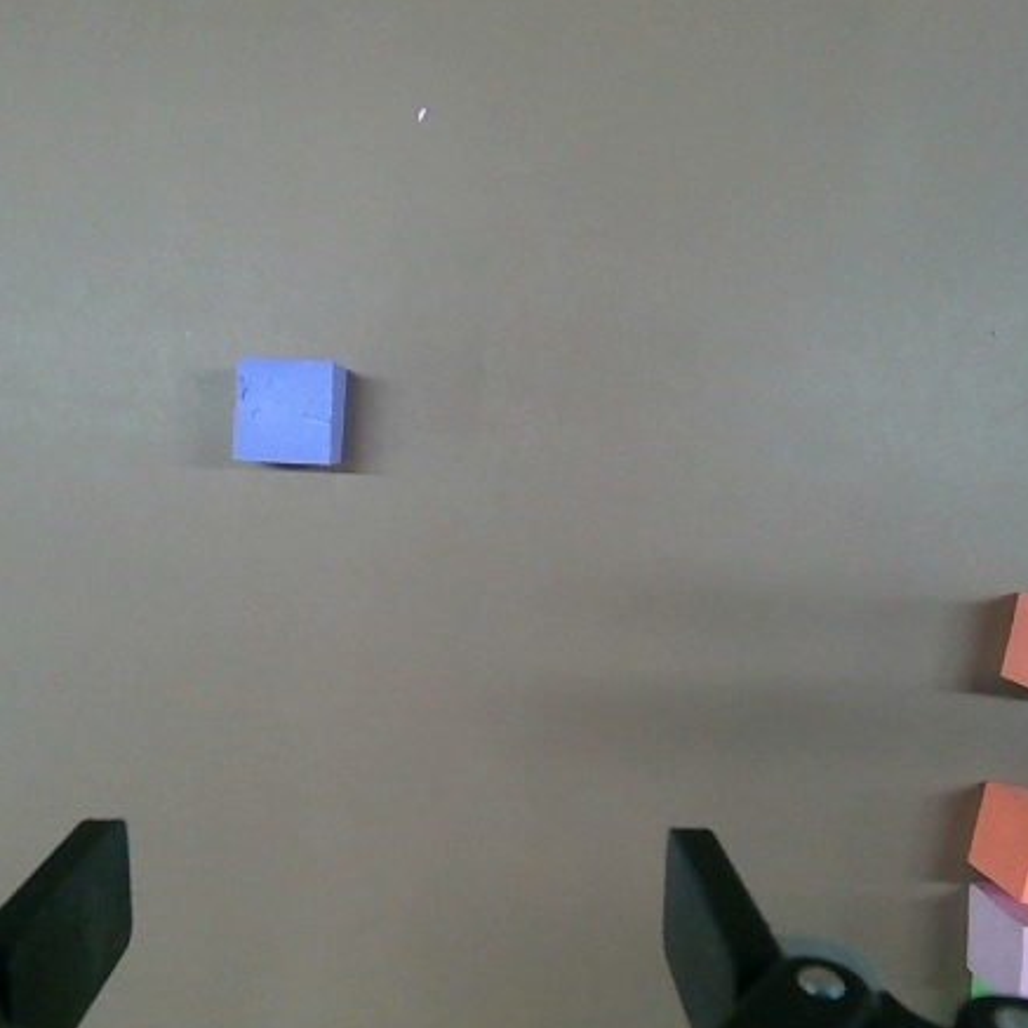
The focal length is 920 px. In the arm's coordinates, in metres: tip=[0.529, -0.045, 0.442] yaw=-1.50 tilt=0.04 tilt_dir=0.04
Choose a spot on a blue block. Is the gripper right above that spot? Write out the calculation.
Blue block: pixel (290, 401)
Where the gripper would land: (442, 590)
Error right in the picture ≈ -0.087 m
Error up in the picture ≈ 0.122 m
Picture right, in the arm's axes = (cos(yaw), sin(yaw)) = (cos(-1.50), sin(-1.50)) = (0.071, -0.997)
Picture up, in the arm's axes = (-sin(yaw), cos(yaw)) = (0.997, 0.071)
Move = error right · picture right + error up · picture up = -0.087 · (0.071, -0.997) + 0.122 · (0.997, 0.071) = (0.115, 0.095) m
New position = tip + move = (0.529, -0.045) + (0.115, 0.095) = (0.644, 0.050) m
Length of the move = √(0.115² + 0.095²) = 0.149 m
Lined up (within 0.02 m)? 0.149 ≥ 0.02, so no
